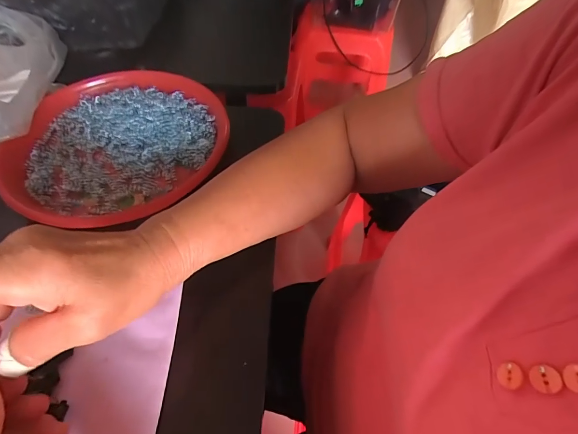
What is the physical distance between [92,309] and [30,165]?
27.7cm

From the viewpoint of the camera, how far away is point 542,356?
0.169 m

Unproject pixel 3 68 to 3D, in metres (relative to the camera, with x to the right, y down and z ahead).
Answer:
(-0.318, -0.165, 0.374)

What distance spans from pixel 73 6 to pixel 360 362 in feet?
1.807

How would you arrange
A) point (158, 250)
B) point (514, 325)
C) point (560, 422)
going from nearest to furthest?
point (560, 422) < point (514, 325) < point (158, 250)

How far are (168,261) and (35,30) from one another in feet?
1.430

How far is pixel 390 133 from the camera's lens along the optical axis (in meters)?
0.288

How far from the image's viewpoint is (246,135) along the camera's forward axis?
1.568 ft

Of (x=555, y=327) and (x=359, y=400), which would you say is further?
(x=359, y=400)

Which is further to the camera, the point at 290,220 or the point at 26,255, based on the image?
the point at 290,220

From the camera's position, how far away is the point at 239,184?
0.923 feet

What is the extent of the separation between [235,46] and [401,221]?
0.729 m

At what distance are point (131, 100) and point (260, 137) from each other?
170mm

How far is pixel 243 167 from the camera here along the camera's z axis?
0.980ft

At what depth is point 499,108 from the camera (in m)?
0.216

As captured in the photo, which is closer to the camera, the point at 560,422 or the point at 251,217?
the point at 560,422

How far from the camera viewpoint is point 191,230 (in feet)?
0.791

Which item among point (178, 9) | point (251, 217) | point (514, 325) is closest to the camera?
point (514, 325)

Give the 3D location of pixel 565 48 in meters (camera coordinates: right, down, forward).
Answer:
(0.145, -0.088, 0.186)

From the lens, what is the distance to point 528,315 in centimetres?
17.6

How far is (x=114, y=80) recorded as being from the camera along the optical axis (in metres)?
0.429

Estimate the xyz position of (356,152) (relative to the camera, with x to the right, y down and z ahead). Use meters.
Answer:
(0.061, -0.059, 0.318)

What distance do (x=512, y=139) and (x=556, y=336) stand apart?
0.106m
